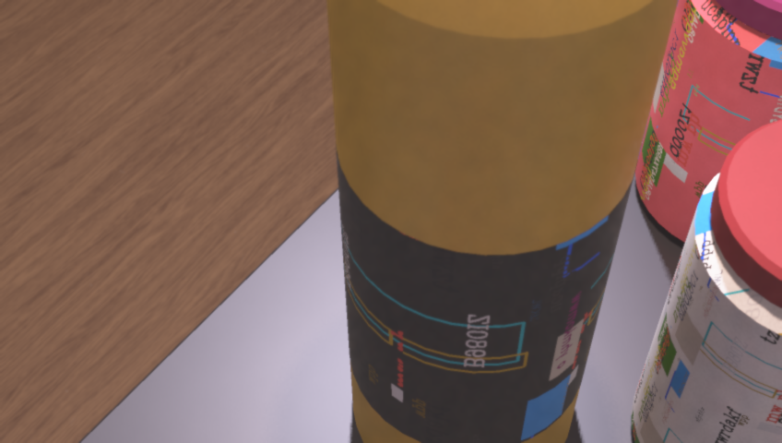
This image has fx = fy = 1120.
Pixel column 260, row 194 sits 1.64 m from the camera.
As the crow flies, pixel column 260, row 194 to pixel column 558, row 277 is 1.35 m.
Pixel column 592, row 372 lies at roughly 0.45 m from the camera.
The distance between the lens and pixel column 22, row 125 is 1.73 m.
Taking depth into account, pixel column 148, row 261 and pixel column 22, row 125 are 0.35 m apart.
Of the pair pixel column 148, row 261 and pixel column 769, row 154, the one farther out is pixel column 148, row 261.
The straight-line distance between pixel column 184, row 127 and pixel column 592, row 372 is 1.35 m.
